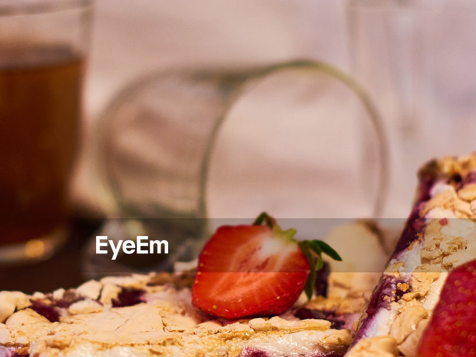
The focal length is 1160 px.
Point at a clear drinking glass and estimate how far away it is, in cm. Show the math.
Position in the image: (217, 147)
Edge pixels: (109, 179), (380, 124)
Apparent span = sqrt((380 - 109)^2 + (179 - 124)^2) = 277 px
True span: about 10.1 cm
Depth = focal length * true span / apparent span = 1160 * 10.1 / 277 = 42.3 cm
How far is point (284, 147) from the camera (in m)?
0.445
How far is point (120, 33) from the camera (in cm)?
46.6
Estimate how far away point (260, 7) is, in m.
0.458
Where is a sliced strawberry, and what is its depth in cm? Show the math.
Position in the image: (254, 270)
Edge pixels: (191, 289), (330, 247)
Apparent span = sqrt((330 - 191)^2 + (289 - 247)^2) = 145 px
True span: about 3.9 cm
Depth = focal length * true span / apparent span = 1160 * 3.9 / 145 = 31.2 cm
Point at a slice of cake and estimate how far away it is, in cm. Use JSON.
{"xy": [151, 354], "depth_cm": 28.6}
